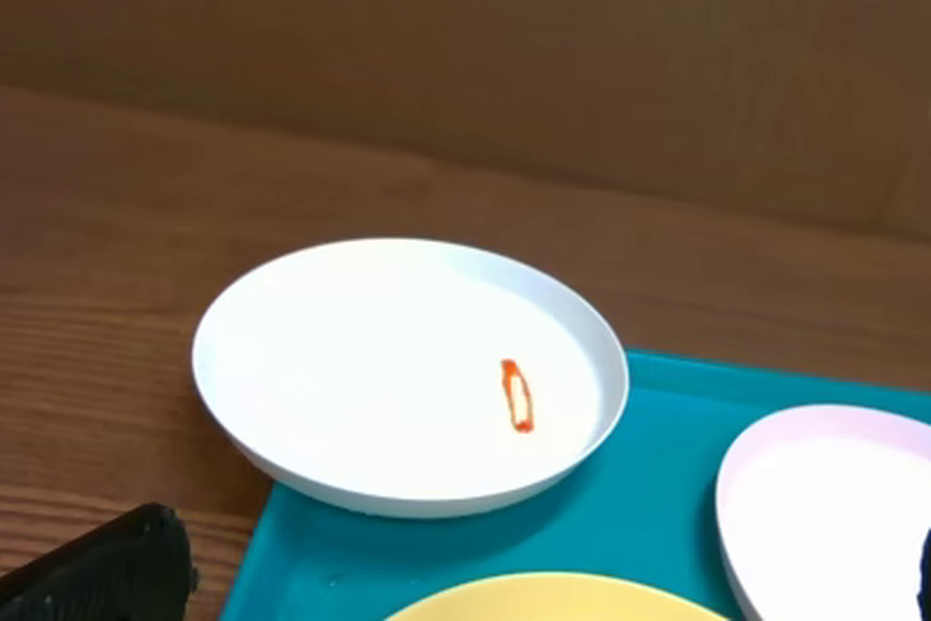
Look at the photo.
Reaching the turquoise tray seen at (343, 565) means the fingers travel 76 mm to the left, 141 mm down and 128 mm forward.
